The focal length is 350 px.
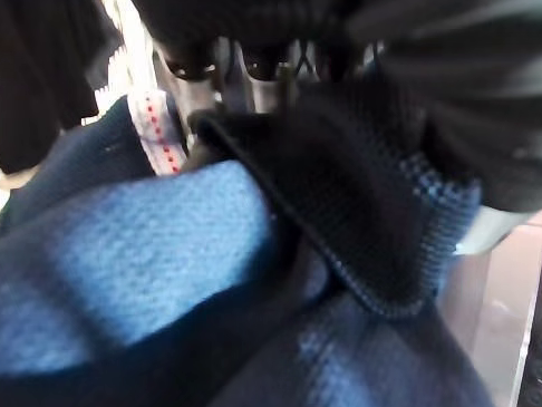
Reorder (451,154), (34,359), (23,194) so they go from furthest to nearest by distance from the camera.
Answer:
1. (23,194)
2. (451,154)
3. (34,359)

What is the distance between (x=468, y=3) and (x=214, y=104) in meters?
0.07

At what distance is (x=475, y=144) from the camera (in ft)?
0.20

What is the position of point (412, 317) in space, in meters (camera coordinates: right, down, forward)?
(0.028, 0.023, 0.066)

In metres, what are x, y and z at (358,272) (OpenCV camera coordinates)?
(0.016, 0.013, 0.063)

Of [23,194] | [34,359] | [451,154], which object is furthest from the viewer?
[23,194]

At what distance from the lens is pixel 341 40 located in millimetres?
68

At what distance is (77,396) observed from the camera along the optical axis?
0.05 metres

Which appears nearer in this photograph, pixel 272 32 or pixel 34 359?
pixel 34 359

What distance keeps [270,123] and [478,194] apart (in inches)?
1.74

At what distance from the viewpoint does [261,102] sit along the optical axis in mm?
100

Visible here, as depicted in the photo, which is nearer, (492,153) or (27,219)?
(492,153)

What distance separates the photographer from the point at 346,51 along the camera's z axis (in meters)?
0.08

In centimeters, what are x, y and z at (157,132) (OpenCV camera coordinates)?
(-3.2, -2.0, 10.3)

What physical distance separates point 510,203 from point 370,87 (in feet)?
0.12

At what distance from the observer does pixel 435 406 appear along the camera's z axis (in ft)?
0.19

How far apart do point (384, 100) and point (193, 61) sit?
49 millimetres

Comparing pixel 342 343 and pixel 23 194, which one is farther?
pixel 23 194

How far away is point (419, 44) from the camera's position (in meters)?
0.06

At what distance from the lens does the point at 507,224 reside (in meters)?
0.08

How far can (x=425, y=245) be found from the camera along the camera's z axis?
0.209 ft

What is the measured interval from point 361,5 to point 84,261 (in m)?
0.06

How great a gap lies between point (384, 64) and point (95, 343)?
63 millimetres
